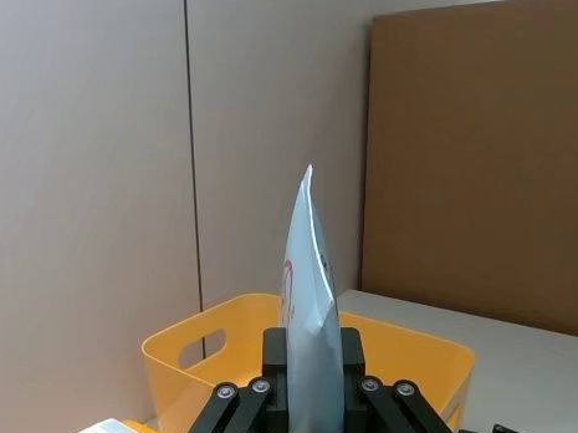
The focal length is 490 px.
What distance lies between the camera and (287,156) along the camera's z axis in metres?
0.738

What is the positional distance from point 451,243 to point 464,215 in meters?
0.054

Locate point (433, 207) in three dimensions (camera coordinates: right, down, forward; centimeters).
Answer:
(25.9, -1.6, 87.8)

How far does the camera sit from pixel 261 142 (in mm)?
681

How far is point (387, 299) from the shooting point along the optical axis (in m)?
0.930

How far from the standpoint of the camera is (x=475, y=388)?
63.0 centimetres

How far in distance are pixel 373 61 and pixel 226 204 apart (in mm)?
444

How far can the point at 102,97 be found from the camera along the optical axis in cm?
46.5

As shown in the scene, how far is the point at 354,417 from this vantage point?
0.152 meters

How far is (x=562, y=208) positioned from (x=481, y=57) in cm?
27.3

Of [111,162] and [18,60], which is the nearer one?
[18,60]

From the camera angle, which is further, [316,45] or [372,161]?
[372,161]

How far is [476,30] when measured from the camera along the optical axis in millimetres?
799

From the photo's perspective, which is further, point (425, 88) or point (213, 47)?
point (425, 88)

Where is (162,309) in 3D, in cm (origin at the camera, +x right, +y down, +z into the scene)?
(-14.6, 10.7, 55.8)

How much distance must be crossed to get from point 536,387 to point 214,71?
58.1 cm

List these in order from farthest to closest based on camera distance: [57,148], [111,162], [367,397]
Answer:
[111,162], [57,148], [367,397]

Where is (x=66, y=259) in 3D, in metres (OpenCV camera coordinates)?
(-0.205, 0.040, 0.450)

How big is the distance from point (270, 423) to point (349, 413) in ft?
0.085

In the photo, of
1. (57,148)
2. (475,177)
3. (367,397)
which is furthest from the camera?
(475,177)

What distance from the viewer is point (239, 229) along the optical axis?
0.661 m

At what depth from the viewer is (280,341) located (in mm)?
170

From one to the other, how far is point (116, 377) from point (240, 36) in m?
0.426
